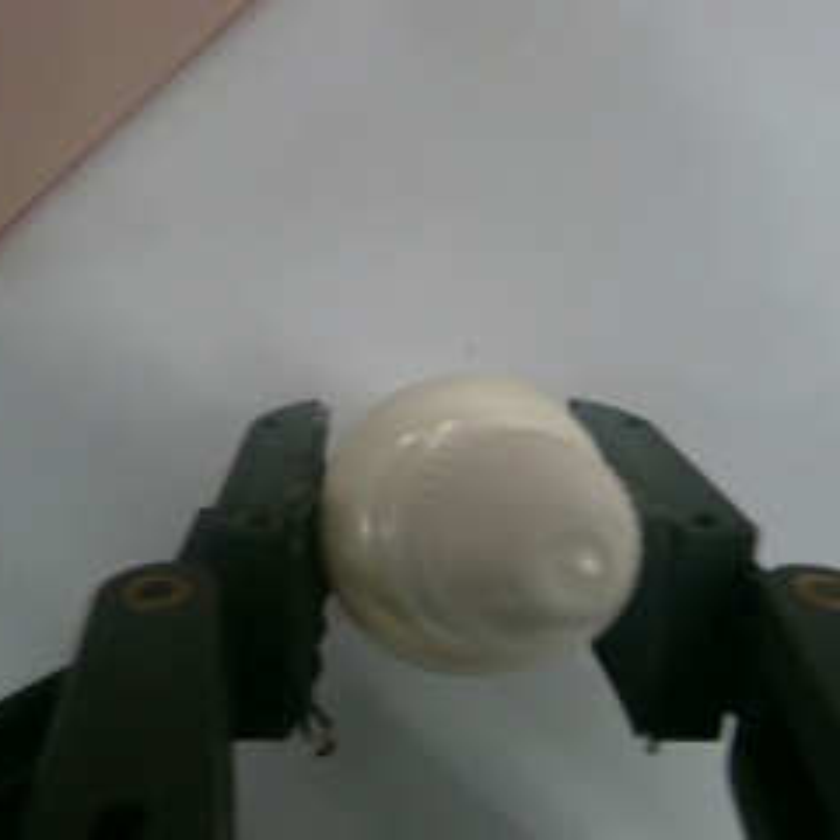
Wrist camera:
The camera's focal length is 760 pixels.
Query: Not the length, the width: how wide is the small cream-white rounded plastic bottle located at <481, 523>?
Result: Approx. 0.032 m
